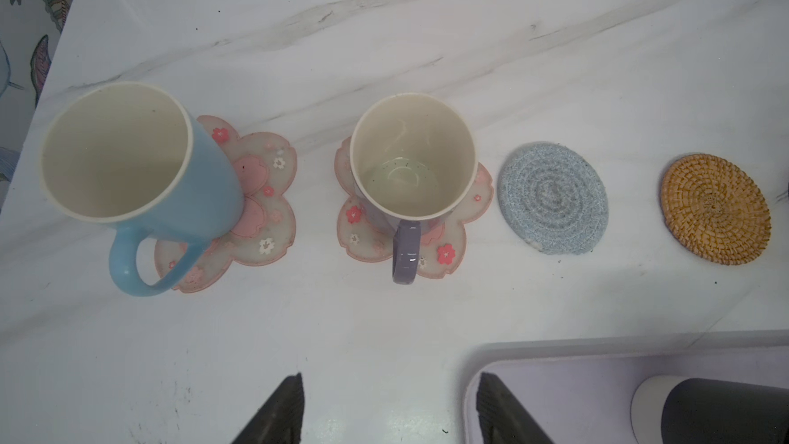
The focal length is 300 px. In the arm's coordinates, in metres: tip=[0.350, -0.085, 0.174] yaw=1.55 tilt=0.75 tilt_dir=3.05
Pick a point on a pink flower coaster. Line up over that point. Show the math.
Pink flower coaster: at (264, 221)
Going straight down, the gripper lands at: (380, 344)
Error right in the image ≈ -0.106 m
Error up in the image ≈ 0.099 m
Image right, in the arm's axes = (cos(yaw), sin(yaw)) = (cos(1.55), sin(1.55)) = (0.021, 1.000)
Image up, in the arm's axes = (-sin(yaw), cos(yaw)) = (-1.000, 0.021)
Move = error right · image right + error up · image up = -0.106 · (0.021, 1.000) + 0.099 · (-1.000, 0.021) = (-0.101, -0.104) m
Goal = tip + move = (0.350, -0.085) + (-0.101, -0.104) = (0.249, -0.189) m
Distance to move = √((-0.101)² + (-0.104)²) = 0.145 m
Lined up already (within 0.02 m)? 0.145 ≥ 0.02, so no
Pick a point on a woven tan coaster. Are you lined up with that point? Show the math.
Woven tan coaster: at (714, 210)
Going straight down, the gripper lands at: (380, 344)
Error right in the image ≈ 0.329 m
Error up in the image ≈ 0.114 m
Image right, in the arm's axes = (cos(yaw), sin(yaw)) = (cos(1.55), sin(1.55)) = (0.021, 1.000)
Image up, in the arm's axes = (-sin(yaw), cos(yaw)) = (-1.000, 0.021)
Move = error right · image right + error up · image up = 0.329 · (0.021, 1.000) + 0.114 · (-1.000, 0.021) = (-0.107, 0.331) m
Goal = tip + move = (0.350, -0.085) + (-0.107, 0.331) = (0.243, 0.246) m
Distance to move = √((-0.107)² + 0.331²) = 0.348 m
Lined up (within 0.02 m)? 0.348 ≥ 0.02, so no
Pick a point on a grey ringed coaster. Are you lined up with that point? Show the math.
Grey ringed coaster: at (552, 198)
Going straight down, the gripper lands at: (380, 344)
Error right in the image ≈ 0.164 m
Error up in the image ≈ 0.122 m
Image right, in the arm's axes = (cos(yaw), sin(yaw)) = (cos(1.55), sin(1.55)) = (0.021, 1.000)
Image up, in the arm's axes = (-sin(yaw), cos(yaw)) = (-1.000, 0.021)
Move = error right · image right + error up · image up = 0.164 · (0.021, 1.000) + 0.122 · (-1.000, 0.021) = (-0.119, 0.167) m
Goal = tip + move = (0.350, -0.085) + (-0.119, 0.167) = (0.231, 0.082) m
Distance to move = √((-0.119)² + 0.167²) = 0.205 m
Lined up (within 0.02 m)? 0.205 ≥ 0.02, so no
